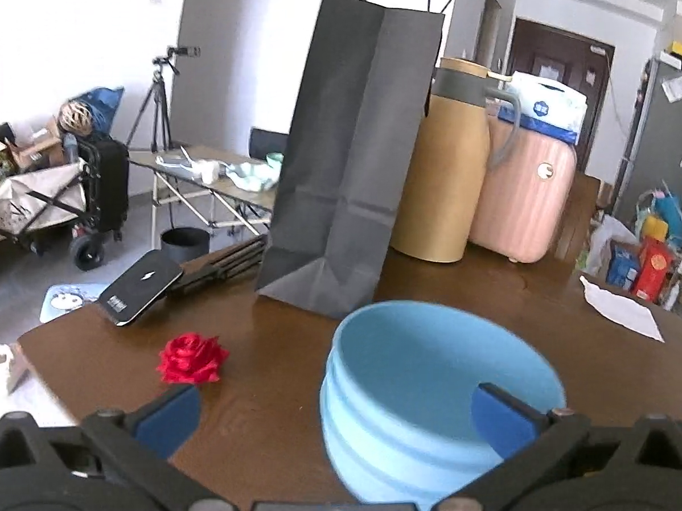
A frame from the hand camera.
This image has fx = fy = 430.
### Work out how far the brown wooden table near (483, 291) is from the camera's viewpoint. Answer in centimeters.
60.3 centimeters

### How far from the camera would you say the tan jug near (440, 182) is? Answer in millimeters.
605 millimeters

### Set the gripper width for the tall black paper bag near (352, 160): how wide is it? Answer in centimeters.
11.9 centimeters

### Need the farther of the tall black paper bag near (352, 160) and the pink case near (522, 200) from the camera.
the pink case

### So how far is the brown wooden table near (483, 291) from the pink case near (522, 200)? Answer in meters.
0.195 meters

